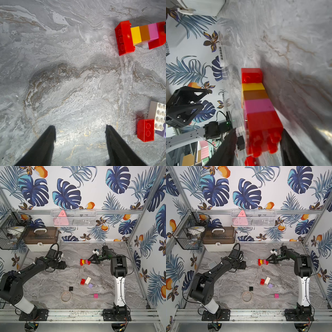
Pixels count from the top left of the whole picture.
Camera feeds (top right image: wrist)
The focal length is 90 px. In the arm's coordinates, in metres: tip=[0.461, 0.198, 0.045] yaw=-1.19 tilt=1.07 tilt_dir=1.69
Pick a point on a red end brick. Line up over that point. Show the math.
Red end brick: at (263, 126)
Going straight down, the gripper lands at: (286, 122)
Gap right in the picture ≈ 0.009 m (measured parallel to the ground, though from here the point appears left of the landing spot)
Gap up in the picture ≈ 0.016 m (measured parallel to the ground, though from here the point appears below the landing spot)
Picture right, in the arm's axes = (cos(yaw), sin(yaw)) = (cos(-1.19), sin(-1.19)) = (0.372, -0.928)
Picture up, in the arm's axes = (-sin(yaw), cos(yaw)) = (0.928, 0.372)
Move = gap right × picture right + gap up × picture up = 0.009 × (0.372, -0.928) + 0.016 × (0.928, 0.372) = (0.018, -0.002) m
New position = tip + move = (0.461, 0.198) + (0.018, -0.002) = (0.479, 0.196) m
Length of the move = √(0.018² + (-0.002)²) = 0.018 m
Lined up to begin with (within 0.02 m)? 0.018 < 0.02, so yes
